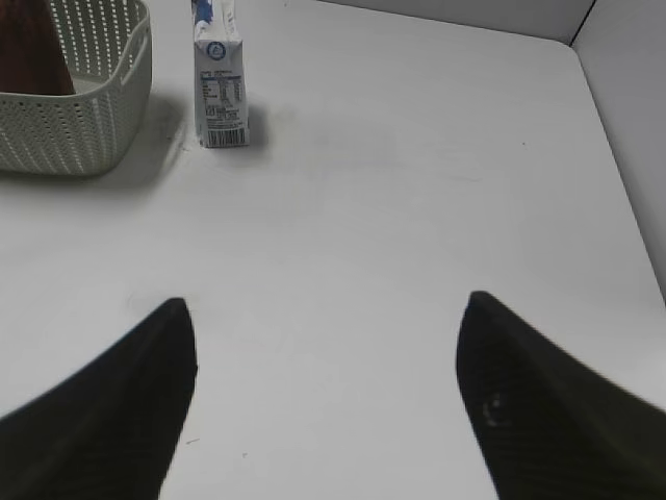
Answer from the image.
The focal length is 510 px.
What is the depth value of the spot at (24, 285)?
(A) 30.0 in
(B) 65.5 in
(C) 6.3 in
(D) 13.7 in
D
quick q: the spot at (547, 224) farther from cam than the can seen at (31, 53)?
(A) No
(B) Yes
B
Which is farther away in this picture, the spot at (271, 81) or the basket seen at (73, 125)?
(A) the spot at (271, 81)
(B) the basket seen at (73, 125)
A
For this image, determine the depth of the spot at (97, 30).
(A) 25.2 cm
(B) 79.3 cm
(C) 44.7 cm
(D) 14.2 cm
C
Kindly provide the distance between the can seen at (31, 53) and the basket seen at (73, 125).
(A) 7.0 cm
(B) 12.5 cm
A
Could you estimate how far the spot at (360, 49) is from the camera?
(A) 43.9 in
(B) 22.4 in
B
